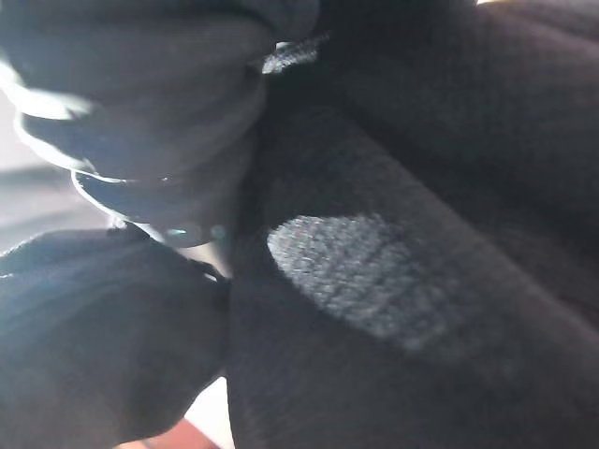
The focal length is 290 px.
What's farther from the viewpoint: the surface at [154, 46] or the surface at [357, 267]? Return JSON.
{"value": "surface at [357, 267]"}

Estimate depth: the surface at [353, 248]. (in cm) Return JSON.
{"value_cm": 6.5}

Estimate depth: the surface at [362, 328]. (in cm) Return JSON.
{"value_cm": 6.0}

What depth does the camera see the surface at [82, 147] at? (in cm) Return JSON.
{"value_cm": 5.3}

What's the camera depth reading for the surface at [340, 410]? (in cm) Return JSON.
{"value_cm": 5.9}

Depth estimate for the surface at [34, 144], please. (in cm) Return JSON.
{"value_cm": 6.3}

